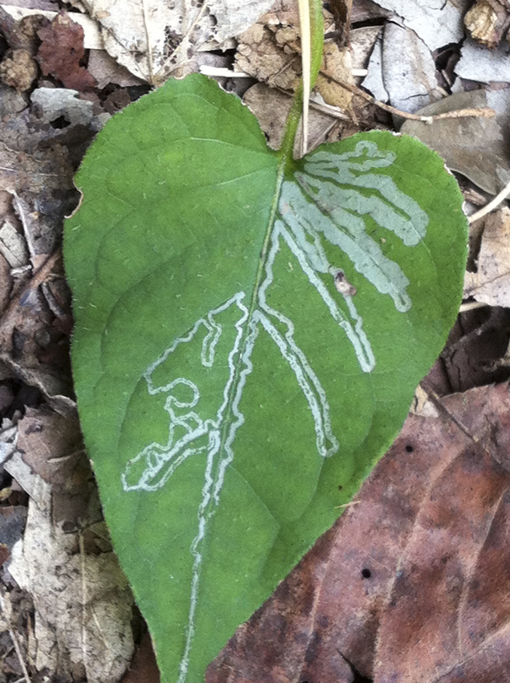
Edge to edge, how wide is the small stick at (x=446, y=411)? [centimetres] About 0.1 centimetres, judging by the image.
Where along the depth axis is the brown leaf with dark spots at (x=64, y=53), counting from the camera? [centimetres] Maybe 14.3 centimetres.
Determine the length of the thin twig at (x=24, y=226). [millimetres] Somewhere around 11 millimetres.
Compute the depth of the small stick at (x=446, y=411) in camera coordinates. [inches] 6.0 inches from the camera.
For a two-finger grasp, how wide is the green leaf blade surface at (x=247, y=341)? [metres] Something like 0.049 metres.
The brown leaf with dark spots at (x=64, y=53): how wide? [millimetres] Approximately 7 millimetres.
